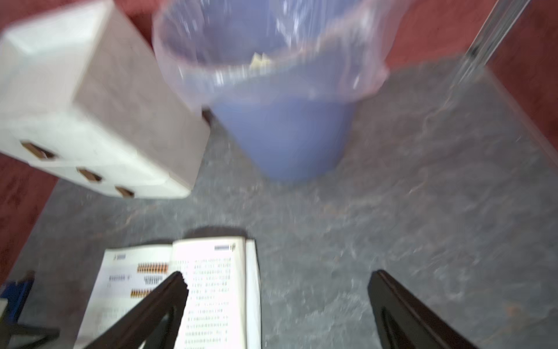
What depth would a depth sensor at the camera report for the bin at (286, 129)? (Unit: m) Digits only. 0.221
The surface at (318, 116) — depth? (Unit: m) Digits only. 0.208
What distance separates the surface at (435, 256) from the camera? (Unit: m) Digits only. 0.298
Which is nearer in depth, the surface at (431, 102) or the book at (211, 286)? book at (211, 286)
